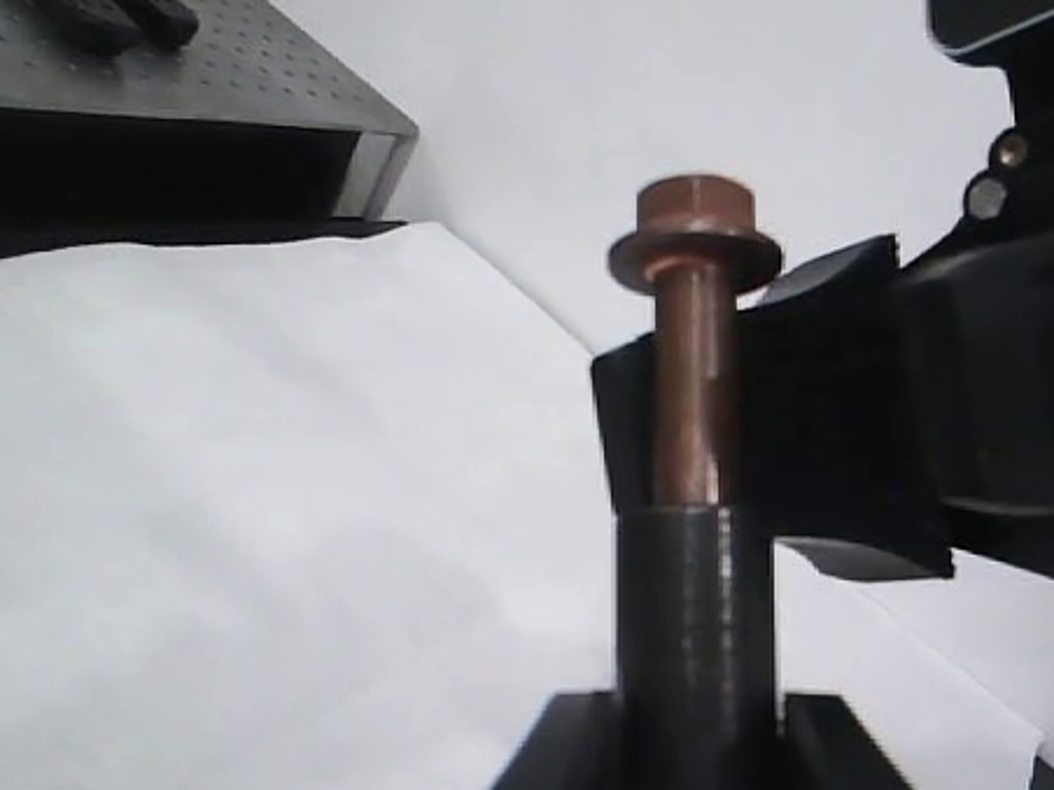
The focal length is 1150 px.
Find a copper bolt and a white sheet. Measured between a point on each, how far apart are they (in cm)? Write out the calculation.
Copper bolt: at (693, 252), depth ≈ 13.3 cm
White sheet: at (273, 502), depth ≈ 55.9 cm
Gap across the image ≈ 20.3 cm
Depth gap = 55.9 − 13.3 = 42.6 cm
Straight-line distance = √(gap across the image² + depth gap²) = √(20.3² + 42.6²) = 47.2 cm
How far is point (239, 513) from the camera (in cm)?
54.0
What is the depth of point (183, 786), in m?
0.417
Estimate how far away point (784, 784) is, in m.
0.108
